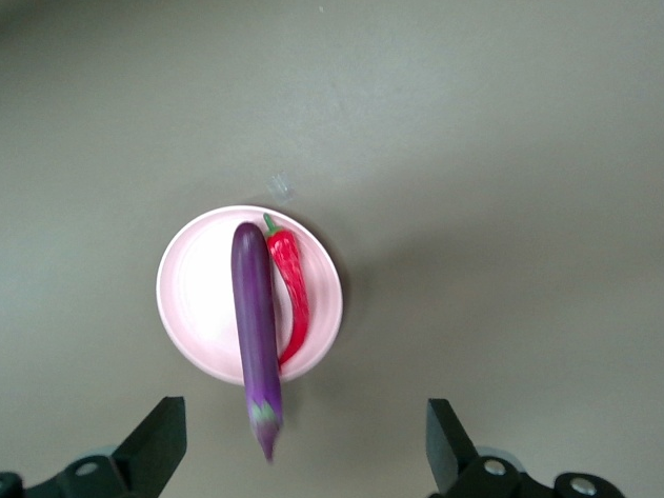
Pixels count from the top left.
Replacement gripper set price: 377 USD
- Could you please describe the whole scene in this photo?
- A pink plate sits on a plain grey surface, holding a long purple eggplant and a red chili pepper with a green stem. The eggplant's lower end hangs over the plate's edge. Two dark gripper fingers reach in from the bottom corners of the photo.
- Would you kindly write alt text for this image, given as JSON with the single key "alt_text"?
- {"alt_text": "Overhead view of a purple eggplant and a red chili pepper on a pink plate, with two dark gripper fingers at the bottom."}
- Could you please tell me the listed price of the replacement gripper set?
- The listed price of the replacement gripper set is 377 USD.
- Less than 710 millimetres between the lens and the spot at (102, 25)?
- Yes.
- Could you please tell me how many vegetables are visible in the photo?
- There are two vegetables visible.
